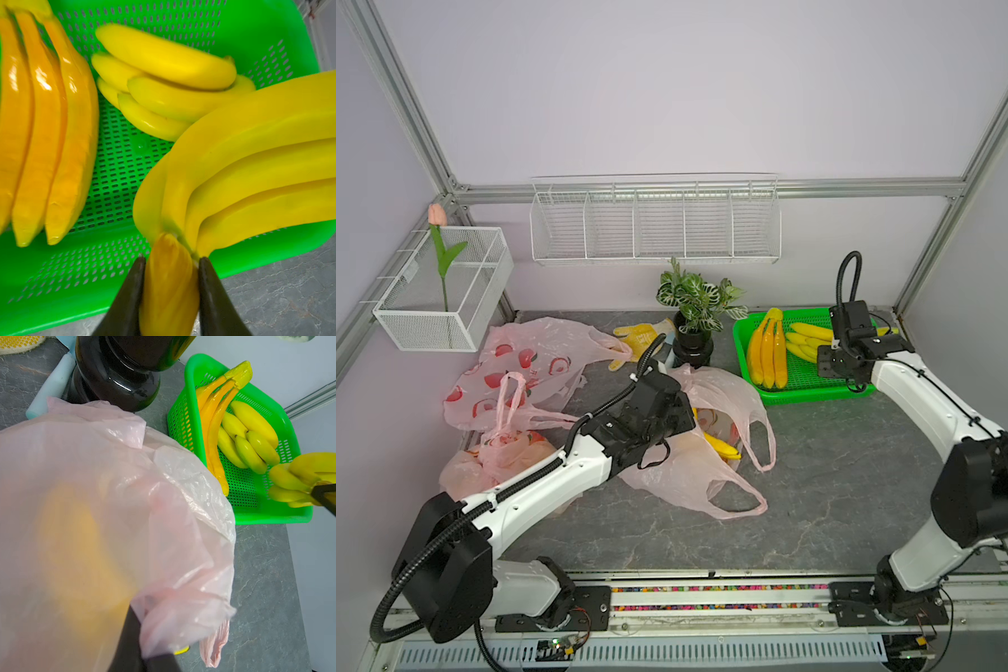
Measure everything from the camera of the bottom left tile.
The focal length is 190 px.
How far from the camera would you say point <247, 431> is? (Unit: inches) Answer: 16.6 inches from the camera.
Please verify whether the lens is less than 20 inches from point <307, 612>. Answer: no
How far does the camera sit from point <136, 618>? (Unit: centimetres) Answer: Roughly 7.2 centimetres from the viewpoint.
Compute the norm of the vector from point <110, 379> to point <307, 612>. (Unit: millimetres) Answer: 734 millimetres
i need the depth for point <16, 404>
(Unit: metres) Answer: I'd say 0.205 metres.
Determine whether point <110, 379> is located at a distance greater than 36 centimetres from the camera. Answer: no
